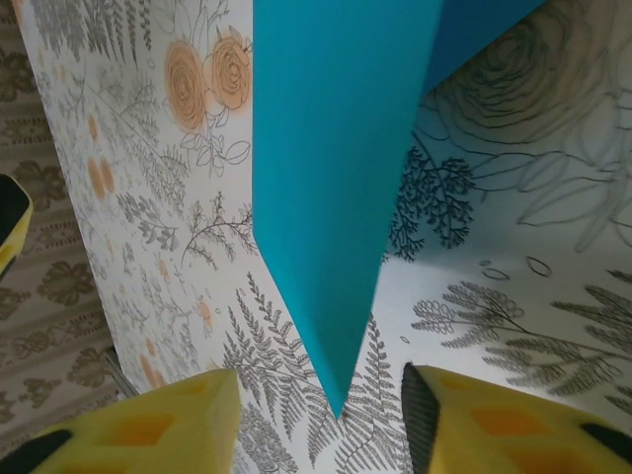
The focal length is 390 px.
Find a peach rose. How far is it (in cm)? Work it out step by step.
Position in the image: (183, 66)
Endpoints: (182, 41), (188, 130)
Size in the image = √((188 - 182)² + (130 - 41)²) = 89 px
True size ≈ 3.9 cm
Depth = focal length × true size / size in the image = 390 × 3.9 / 89 = 17.1 cm
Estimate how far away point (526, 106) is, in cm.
7.8
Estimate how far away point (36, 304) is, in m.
0.525
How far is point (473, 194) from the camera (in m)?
0.091
